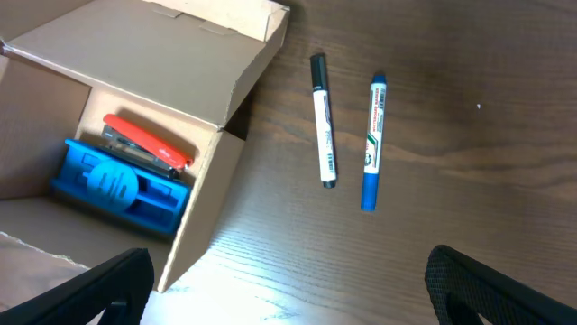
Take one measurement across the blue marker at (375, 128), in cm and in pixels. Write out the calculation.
Real size ≈ 14.0 cm
Edge pixels: (368, 211), (380, 75)
Size in the image = √((380 − 368)² + (211 − 75)²) = 137 px
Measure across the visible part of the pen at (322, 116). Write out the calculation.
Real size ≈ 13.9 cm
Edge pixels: (317, 54), (329, 187)
Size in the image = √((329 − 317)² + (187 − 54)²) = 134 px
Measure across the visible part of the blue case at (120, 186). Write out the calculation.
Real size ≈ 5.4 cm
Edge pixels: (110, 212), (129, 163)
Size in the image = √((129 − 110)² + (212 − 163)²) = 53 px
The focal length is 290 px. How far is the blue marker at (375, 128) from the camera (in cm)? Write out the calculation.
Distance from the camera = focal length × real size ÷ size in the image = 290 × 14.0 ÷ 137 = 29.6 cm
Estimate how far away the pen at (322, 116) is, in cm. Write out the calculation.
Distance from the camera = focal length × real size ÷ size in the image = 290 × 13.9 ÷ 134 = 30.1 cm
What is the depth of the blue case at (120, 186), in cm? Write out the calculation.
Distance from the camera = focal length × real size ÷ size in the image = 290 × 5.4 ÷ 53 = 29.5 cm
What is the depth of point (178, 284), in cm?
32.1
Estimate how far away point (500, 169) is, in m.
0.30
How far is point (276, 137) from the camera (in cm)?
31.8
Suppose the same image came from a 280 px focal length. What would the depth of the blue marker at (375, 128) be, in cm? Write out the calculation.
Distance from the camera = focal length × real size ÷ size in the image = 280 × 14.0 ÷ 137 = 28.6 cm
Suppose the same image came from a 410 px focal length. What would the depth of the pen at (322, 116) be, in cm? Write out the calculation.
Distance from the camera = focal length × real size ÷ size in the image = 410 × 13.9 ÷ 134 = 42.5 cm
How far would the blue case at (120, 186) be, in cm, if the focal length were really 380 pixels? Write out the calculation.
Distance from the camera = focal length × real size ÷ size in the image = 380 × 5.4 ÷ 53 = 38.7 cm
